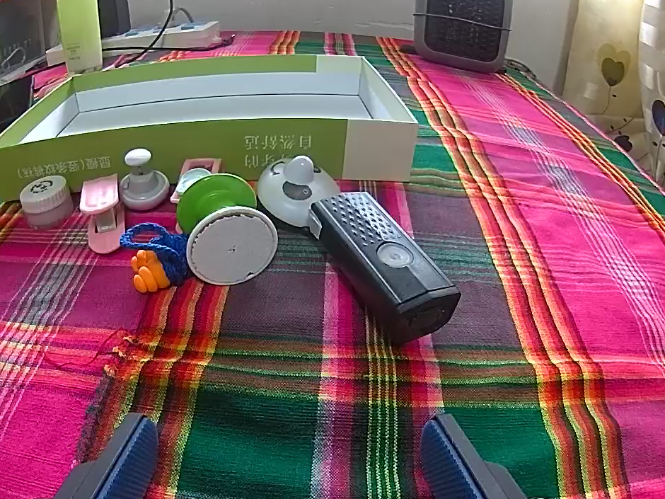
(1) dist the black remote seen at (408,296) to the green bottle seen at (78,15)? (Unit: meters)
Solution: 0.497 m.
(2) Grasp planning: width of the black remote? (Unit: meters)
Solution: 0.028 m.
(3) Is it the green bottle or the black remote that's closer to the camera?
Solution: The black remote.
